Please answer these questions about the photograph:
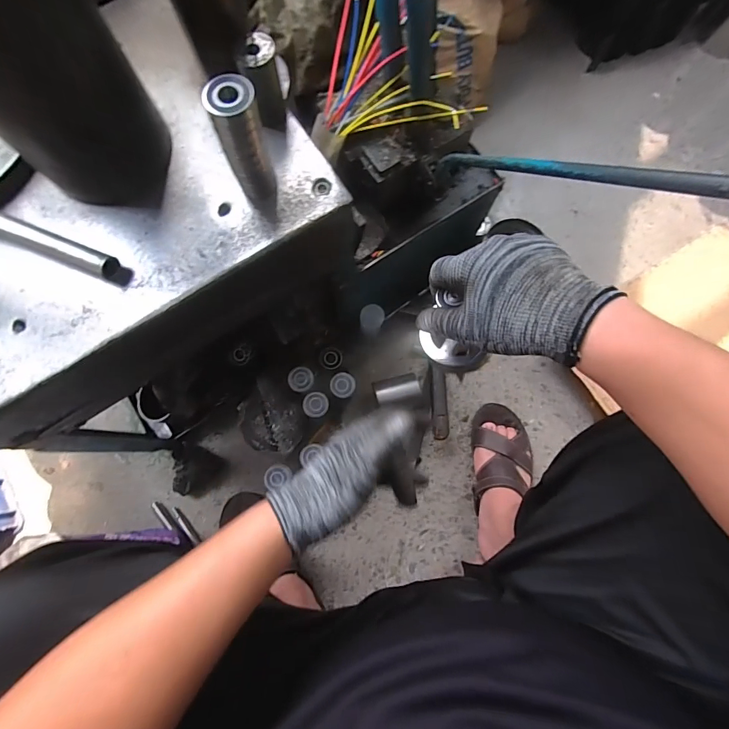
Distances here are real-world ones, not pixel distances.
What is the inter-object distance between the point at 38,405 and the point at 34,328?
0.08 metres

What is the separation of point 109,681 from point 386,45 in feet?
2.04

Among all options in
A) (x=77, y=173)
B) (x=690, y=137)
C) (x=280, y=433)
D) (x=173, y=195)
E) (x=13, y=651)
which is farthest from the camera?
(x=690, y=137)

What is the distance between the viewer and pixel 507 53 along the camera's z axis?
3.306ft

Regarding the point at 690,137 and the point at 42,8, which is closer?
the point at 42,8

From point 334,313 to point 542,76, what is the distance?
0.90 m

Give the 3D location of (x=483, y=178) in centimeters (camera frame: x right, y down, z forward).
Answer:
(18.9, -29.5, 62.1)

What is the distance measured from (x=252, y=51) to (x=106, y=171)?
17.5 cm

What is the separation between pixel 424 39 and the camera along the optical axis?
40.2 centimetres

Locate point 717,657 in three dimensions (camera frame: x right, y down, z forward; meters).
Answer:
(0.261, 0.217, 0.298)

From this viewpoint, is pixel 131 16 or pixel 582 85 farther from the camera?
pixel 582 85

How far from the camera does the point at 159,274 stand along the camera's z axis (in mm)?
387

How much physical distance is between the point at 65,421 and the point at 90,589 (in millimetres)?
198

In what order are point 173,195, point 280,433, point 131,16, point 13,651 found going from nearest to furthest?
point 13,651
point 173,195
point 131,16
point 280,433

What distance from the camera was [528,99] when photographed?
39.62 inches

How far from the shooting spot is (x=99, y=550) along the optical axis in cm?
34.3

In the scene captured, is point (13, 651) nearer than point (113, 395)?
Yes

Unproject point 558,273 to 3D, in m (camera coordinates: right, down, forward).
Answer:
(0.141, -0.066, 0.287)

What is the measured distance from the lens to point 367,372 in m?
0.82

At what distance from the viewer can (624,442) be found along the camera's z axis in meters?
0.35

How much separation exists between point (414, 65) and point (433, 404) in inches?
20.73

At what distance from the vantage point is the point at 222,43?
35.4 centimetres

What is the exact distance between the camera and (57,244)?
1.188 ft
